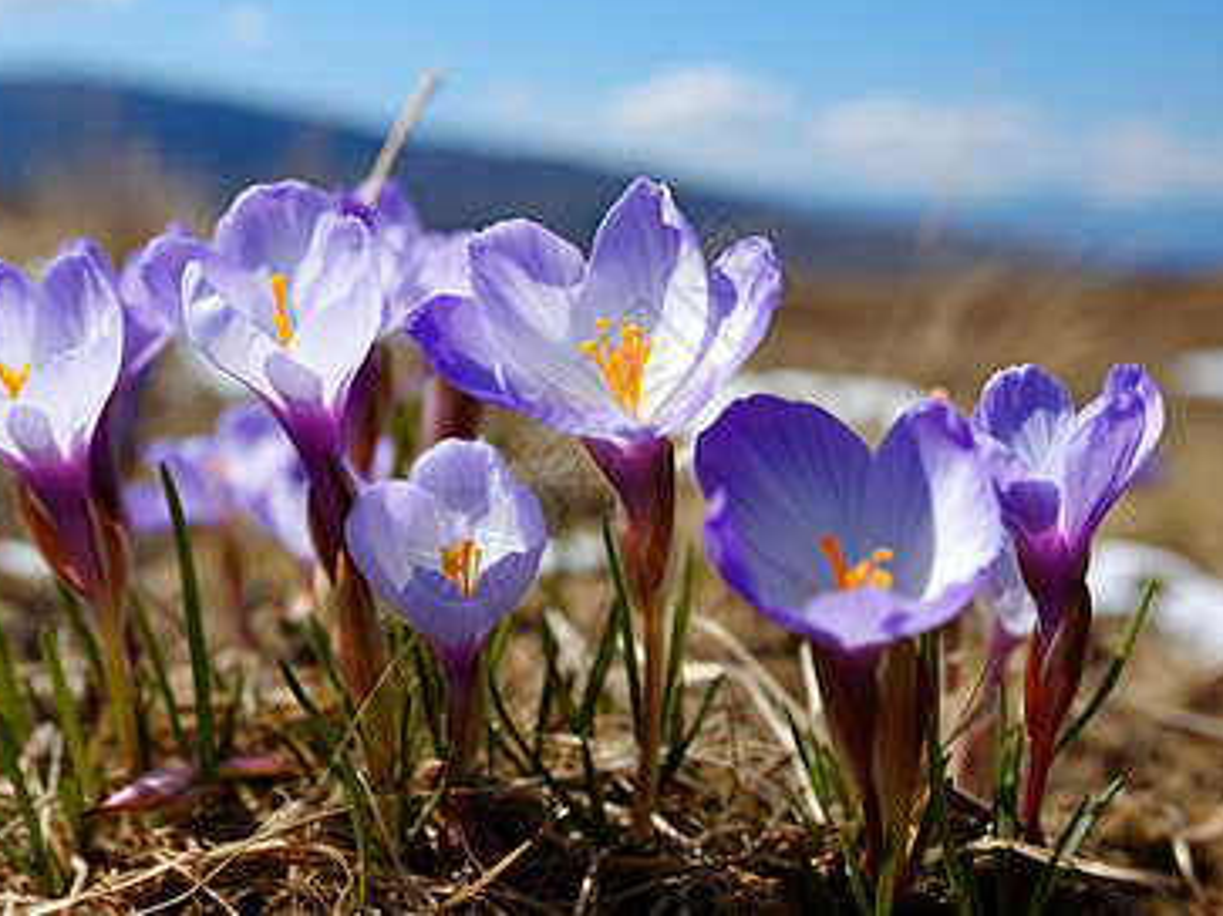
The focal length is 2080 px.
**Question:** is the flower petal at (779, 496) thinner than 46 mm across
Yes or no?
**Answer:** yes

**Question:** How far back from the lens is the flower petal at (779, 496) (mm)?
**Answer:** approximately 281 mm

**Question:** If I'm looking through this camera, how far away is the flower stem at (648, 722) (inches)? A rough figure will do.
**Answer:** approximately 12 in

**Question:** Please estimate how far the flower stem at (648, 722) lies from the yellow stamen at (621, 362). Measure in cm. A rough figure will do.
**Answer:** approximately 6 cm

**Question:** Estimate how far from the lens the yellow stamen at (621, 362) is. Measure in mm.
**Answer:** approximately 299 mm

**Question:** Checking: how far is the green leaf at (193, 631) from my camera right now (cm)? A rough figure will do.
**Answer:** approximately 35 cm

